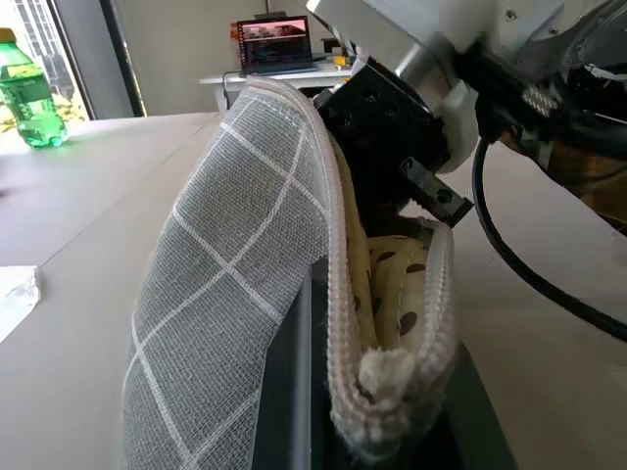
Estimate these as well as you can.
Of the point at column 19, row 113 and the point at column 265, row 254, the shallower in depth is the point at column 265, row 254.
The point at column 249, row 39 sits one hundred thirty-five centimetres from the camera.
In the real scene, the point at column 249, row 39 and the grey plaid pouch @ column 229, row 294 are separated by one hundred forty-five centimetres, point to point.
As the crow flies, the point at column 265, row 254 to the point at column 419, row 150 is seven centimetres.
The Euclidean distance from the point at column 212, row 262 to the point at column 223, row 285 measures one centimetre.
